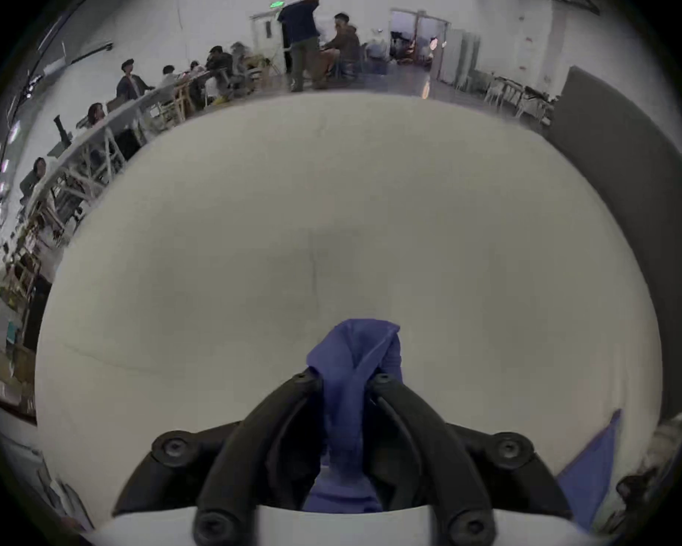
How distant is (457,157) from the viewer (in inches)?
13.82

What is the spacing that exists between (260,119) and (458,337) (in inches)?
26.90

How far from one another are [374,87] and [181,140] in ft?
12.045

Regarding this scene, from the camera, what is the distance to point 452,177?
30.9 cm

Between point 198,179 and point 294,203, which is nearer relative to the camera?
point 294,203

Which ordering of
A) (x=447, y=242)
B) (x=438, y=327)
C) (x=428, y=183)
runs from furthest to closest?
(x=428, y=183) → (x=447, y=242) → (x=438, y=327)

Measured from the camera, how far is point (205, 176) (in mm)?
328

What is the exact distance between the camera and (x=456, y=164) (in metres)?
0.334

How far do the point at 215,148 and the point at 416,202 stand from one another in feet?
1.550

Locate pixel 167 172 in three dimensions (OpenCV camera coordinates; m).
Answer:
(-0.428, -0.248, 0.366)

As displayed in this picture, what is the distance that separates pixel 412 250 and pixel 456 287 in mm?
68

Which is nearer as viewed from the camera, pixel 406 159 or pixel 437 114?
pixel 406 159

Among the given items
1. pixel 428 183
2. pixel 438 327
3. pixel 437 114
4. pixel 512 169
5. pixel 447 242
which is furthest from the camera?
pixel 437 114

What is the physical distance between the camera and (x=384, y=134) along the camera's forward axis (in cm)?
38.8

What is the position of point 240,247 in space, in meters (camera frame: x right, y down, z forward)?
(-0.123, -0.031, 0.238)

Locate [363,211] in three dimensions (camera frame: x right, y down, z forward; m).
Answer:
(0.029, -0.079, 0.262)

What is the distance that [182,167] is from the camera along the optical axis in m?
0.367

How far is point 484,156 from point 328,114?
0.408 metres

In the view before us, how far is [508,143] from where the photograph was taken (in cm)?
44.9

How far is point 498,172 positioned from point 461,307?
344 millimetres

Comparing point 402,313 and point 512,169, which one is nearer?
point 402,313

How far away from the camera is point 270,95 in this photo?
2531mm

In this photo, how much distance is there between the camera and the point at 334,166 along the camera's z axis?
1.042ft
